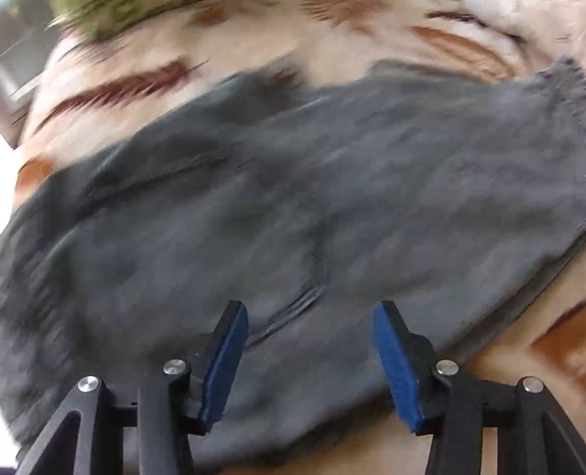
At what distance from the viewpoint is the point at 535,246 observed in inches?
6.46

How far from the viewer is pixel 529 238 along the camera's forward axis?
0.166m

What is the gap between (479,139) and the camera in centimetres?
20.4

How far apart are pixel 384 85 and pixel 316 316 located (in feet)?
0.610

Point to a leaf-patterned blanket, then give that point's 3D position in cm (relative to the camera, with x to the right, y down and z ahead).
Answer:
[234,32], at (-7.1, -23.7, 29.2)

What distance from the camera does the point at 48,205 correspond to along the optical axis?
139 millimetres

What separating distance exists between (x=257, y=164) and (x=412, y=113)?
129mm

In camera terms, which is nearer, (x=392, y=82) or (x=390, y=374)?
(x=390, y=374)

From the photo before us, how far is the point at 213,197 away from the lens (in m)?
0.165

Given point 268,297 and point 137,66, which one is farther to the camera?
point 137,66

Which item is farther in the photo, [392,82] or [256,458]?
[392,82]

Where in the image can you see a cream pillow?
(577, 12)

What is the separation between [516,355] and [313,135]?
0.196m

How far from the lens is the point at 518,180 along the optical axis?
0.615ft

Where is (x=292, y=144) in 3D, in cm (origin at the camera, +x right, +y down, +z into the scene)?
(-0.1, -5.8, 18.5)

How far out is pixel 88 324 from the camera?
127 mm

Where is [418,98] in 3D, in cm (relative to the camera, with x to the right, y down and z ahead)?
(10.2, -11.4, 21.6)

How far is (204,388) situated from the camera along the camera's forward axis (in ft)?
0.225

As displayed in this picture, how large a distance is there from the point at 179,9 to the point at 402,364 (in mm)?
484
